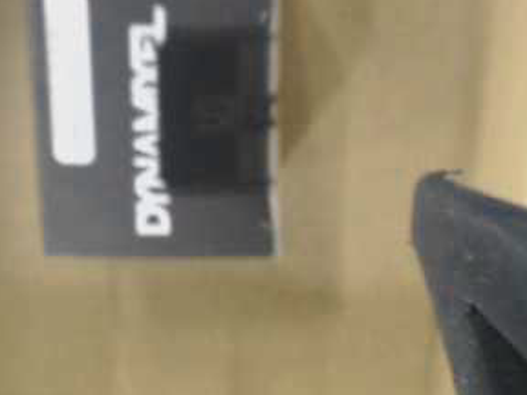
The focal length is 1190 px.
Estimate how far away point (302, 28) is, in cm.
27.9
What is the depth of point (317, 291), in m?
0.301
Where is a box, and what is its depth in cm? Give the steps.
Location: (156, 97)
Opposite edges: (34, 91), (275, 94)
Apparent size = sqrt((275 - 34)^2 + (94 - 91)^2) = 241 px
Actual size: about 4.8 cm
Distance = focal length * actual size / apparent size = 1190 * 4.8 / 241 = 23.7 cm
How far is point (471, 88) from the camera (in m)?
0.279
